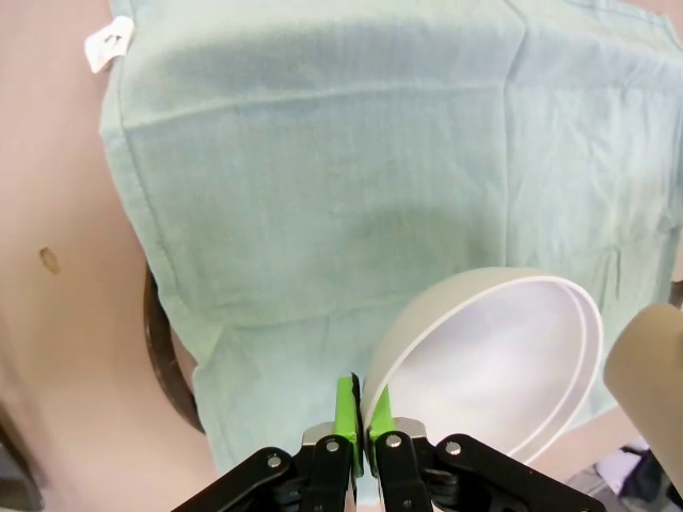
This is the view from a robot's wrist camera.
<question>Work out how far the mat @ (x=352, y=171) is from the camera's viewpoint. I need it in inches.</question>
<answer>approx. 7.0 inches</answer>
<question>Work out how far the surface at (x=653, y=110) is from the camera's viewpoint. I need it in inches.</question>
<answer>approx. 7.7 inches</answer>
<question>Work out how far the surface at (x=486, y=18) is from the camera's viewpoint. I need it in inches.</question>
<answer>approx. 5.7 inches</answer>
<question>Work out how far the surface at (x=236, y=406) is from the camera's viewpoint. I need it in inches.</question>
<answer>approx. 7.7 inches</answer>
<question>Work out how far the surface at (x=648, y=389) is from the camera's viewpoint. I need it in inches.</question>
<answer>approx. 5.6 inches</answer>
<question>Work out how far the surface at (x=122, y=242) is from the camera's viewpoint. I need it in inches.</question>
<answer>approx. 7.0 inches</answer>
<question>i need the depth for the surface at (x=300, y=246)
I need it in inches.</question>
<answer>approx. 7.4 inches</answer>
